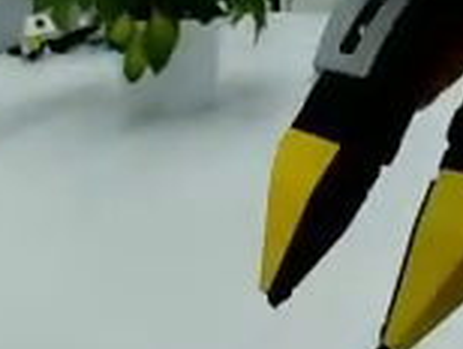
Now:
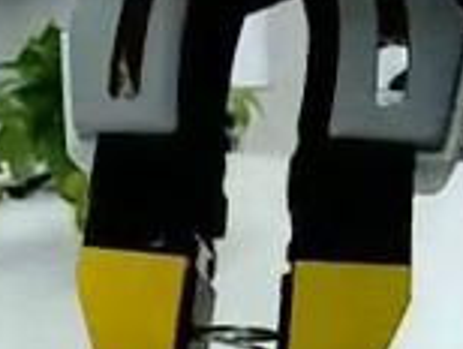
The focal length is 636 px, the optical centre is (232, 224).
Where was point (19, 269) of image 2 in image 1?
[64, 120]
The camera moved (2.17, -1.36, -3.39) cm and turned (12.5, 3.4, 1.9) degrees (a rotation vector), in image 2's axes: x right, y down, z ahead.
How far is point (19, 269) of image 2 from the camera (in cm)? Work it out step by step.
Same point in image 1: (64, 120)
Lens distortion: too large to triangulate
Estimated depth ≈ 86.0 cm
